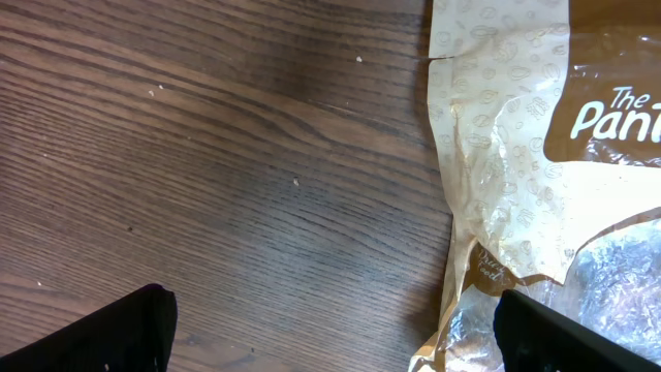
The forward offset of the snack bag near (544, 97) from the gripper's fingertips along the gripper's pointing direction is 0.043 m.
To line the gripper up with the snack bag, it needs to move 0.072 m right.
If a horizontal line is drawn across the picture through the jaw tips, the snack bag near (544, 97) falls above it.
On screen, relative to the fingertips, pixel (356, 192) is higher.
